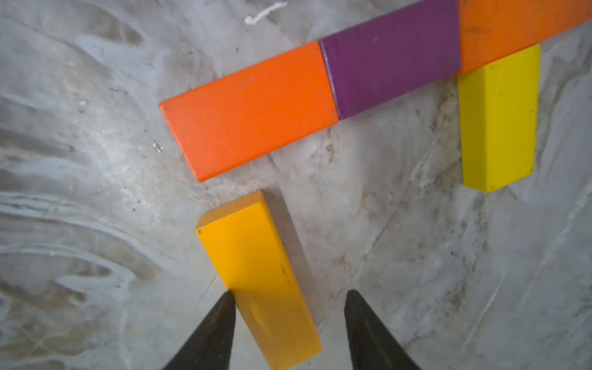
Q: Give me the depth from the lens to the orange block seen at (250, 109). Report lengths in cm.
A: 7.6 cm
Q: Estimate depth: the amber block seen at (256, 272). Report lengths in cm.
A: 9.4 cm
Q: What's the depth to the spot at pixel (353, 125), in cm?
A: 10.1 cm
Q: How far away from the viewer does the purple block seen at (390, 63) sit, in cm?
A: 8.2 cm
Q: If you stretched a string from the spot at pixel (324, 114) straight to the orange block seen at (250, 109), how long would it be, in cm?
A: 2.9 cm
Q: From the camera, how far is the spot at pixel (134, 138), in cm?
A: 8.4 cm
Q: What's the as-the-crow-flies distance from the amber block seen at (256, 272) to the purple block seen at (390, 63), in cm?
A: 9.9 cm
